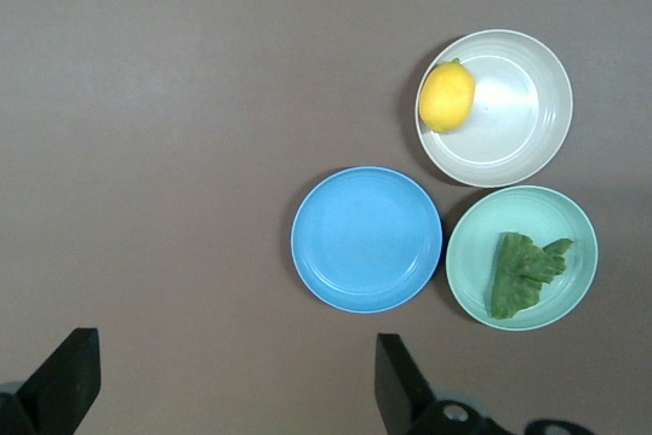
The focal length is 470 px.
When sorting by increasing size, is it an error if the lemon comes earlier than the empty blue plate at (366,239)?
(A) no
(B) yes

(A) no

If you covered the half of the photo that doesn't show the dark green lettuce, which half would stay visible, right or left?
(A) left
(B) right

(B) right

A case fits the lemon snugly. Would there be room to spare if the empty blue plate at (366,239) were put in it instead?
(A) no
(B) yes

(A) no

